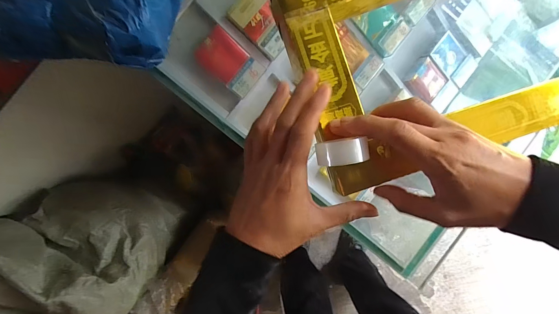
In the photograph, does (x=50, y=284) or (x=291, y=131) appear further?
(x=50, y=284)

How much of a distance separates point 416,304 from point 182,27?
1324 millimetres

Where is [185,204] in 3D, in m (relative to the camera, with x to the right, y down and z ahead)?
(-0.330, 0.167, 1.003)

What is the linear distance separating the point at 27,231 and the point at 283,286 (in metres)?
0.687

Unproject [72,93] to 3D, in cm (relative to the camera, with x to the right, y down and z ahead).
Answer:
(-55.8, -17.2, 77.0)

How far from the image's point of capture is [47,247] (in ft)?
2.186

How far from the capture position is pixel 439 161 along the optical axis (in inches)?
8.16

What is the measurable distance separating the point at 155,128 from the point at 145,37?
2.859 ft

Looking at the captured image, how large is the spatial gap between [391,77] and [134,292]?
0.816 metres

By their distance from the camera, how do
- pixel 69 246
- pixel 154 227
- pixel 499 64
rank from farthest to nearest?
1. pixel 154 227
2. pixel 69 246
3. pixel 499 64

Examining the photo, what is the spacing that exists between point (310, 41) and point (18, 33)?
0.246 m

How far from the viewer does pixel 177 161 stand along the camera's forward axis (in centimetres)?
105.3

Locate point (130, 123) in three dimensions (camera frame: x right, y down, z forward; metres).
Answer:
(-0.503, -0.112, 0.961)

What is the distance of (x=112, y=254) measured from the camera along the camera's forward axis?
2.430 feet

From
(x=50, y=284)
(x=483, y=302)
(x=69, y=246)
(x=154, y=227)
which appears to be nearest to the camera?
(x=50, y=284)

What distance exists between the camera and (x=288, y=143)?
23.7 centimetres

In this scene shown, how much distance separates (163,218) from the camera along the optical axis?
894 millimetres

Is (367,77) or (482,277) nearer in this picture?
(367,77)

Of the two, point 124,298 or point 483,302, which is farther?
point 483,302

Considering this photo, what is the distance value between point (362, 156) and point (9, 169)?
0.797 m

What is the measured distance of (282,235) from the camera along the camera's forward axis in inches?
9.67

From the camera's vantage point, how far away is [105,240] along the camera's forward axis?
73.7 centimetres

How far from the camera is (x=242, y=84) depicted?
0.396m
